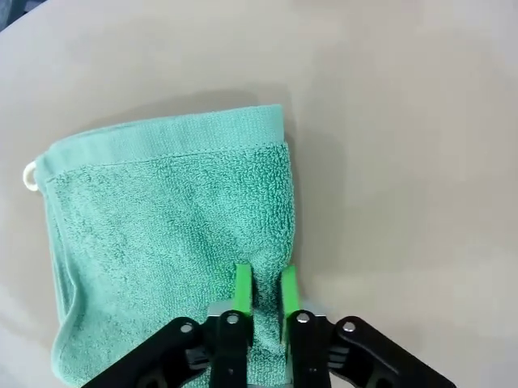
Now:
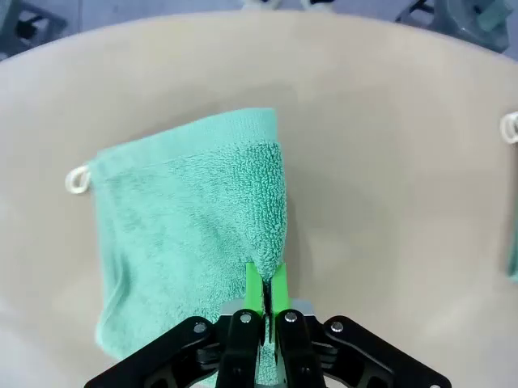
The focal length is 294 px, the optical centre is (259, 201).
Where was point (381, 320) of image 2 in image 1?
[498, 311]
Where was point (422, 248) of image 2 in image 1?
out of view
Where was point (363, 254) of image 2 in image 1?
[489, 229]
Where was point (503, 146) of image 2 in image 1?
out of view
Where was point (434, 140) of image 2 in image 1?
out of view
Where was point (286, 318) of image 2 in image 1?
on the gripper
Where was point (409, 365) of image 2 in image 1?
on the gripper
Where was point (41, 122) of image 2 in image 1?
[43, 85]
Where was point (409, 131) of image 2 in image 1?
out of view
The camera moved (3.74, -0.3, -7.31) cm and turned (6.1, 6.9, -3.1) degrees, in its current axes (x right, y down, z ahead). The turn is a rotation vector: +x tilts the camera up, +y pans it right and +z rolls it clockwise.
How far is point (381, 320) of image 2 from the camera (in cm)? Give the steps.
Same point in image 1: (498, 311)
Lens distortion: too large to triangulate
Depth ≈ 22.8 cm
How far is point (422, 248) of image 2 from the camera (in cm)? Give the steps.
Same point in image 1: out of view, so can't triangulate
Depth ≈ 22.0 cm
